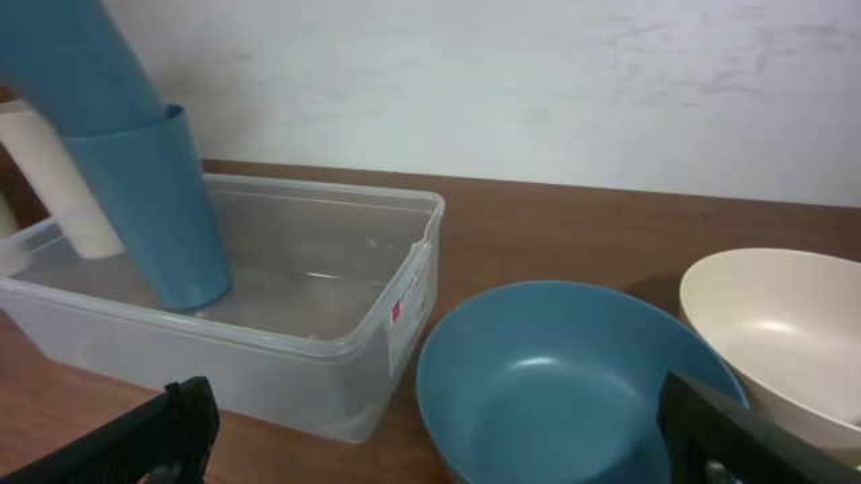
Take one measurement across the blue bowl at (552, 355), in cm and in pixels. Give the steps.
True size ≈ 16.5 cm
Edges: (417, 382), (737, 382)
Size in pixels = 737 - 417 = 320 px
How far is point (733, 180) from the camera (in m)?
0.538
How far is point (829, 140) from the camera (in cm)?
48.6
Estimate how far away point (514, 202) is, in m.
0.570
